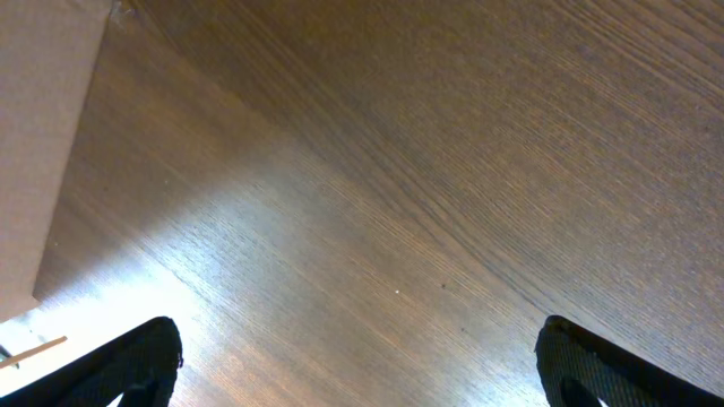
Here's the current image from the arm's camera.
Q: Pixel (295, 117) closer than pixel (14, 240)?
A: Yes.
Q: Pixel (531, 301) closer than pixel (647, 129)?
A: No.
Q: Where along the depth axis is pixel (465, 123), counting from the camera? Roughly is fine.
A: The depth is 26 centimeters.
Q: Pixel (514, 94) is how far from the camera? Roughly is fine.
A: Looks like 24 centimeters.
